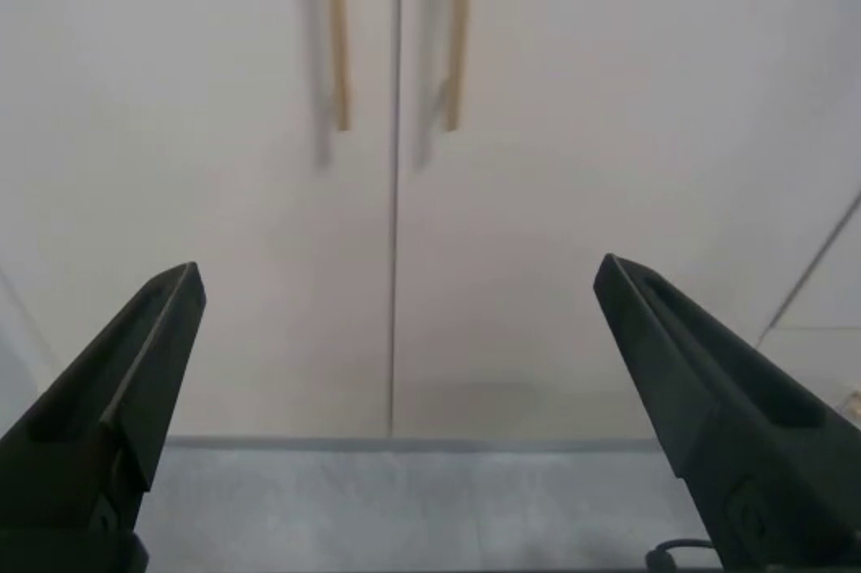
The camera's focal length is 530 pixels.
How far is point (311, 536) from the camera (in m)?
0.774
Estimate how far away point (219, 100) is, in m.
0.416
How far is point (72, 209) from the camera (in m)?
0.490
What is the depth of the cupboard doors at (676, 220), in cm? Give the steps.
True size: about 40.8 cm
Edge pixels: (399, 220), (840, 220)
Apparent size = 840 - 399 = 441 px
Depth = focal length * true size / apparent size = 530 * 40.8 / 441 = 49.0 cm
